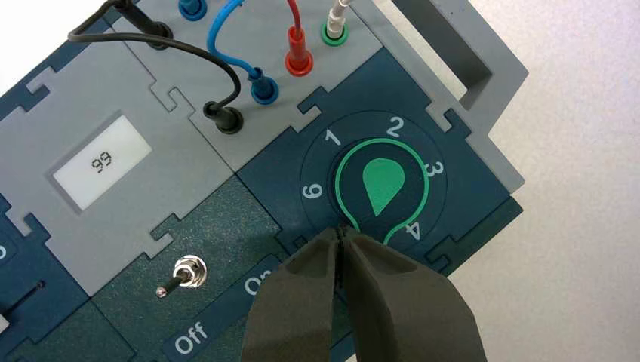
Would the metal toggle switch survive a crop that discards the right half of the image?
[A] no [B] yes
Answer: B
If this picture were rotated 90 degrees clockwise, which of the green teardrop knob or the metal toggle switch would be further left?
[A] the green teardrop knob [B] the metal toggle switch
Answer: B
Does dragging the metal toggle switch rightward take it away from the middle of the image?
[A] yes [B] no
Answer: B
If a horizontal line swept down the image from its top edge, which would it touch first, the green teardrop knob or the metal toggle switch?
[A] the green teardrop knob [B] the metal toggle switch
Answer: A
